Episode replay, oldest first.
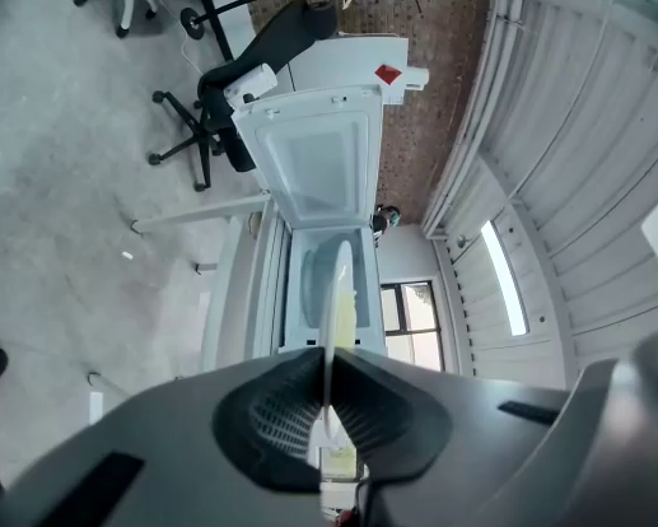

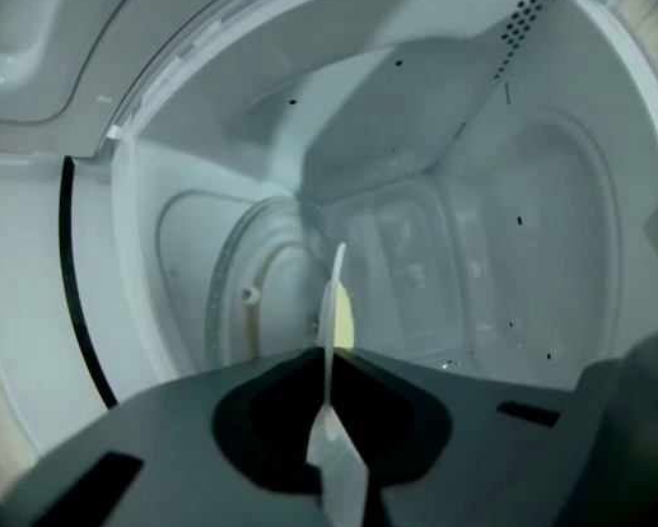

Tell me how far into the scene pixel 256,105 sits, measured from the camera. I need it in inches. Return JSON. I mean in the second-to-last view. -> {"answer_in": 9.1}
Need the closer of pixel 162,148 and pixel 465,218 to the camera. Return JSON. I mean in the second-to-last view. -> {"answer": "pixel 162,148"}
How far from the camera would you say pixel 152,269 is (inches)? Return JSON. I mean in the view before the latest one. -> {"answer_in": 29.1}
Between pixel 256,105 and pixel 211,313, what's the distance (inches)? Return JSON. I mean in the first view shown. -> {"answer_in": 20.1}
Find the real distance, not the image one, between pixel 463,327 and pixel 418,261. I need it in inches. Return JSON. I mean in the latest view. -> {"answer_in": 5.0}
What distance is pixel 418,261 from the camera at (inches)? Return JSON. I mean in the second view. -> {"answer_in": 10.2}
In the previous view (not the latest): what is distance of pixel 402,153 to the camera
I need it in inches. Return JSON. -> {"answer_in": 86.8}
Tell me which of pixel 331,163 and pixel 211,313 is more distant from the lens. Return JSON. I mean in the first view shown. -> {"answer": "pixel 211,313"}
